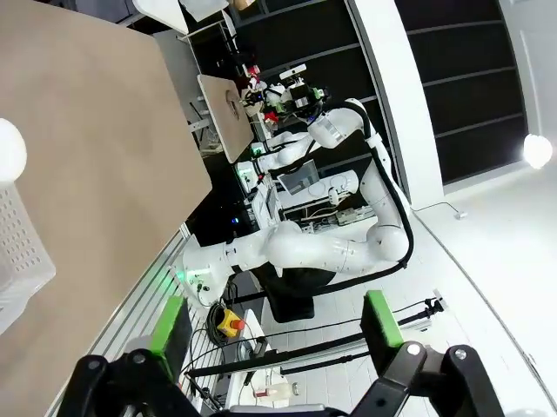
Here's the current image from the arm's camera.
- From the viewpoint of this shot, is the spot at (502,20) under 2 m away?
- nope
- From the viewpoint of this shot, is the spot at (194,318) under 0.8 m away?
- nope
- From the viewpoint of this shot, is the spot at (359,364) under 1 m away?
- nope
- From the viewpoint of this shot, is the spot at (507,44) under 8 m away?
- yep
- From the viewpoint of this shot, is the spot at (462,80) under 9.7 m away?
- yep
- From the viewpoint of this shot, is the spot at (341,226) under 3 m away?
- nope
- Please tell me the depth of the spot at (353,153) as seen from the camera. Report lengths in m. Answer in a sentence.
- The distance between the lens and the spot at (353,153) is 4.81 m.
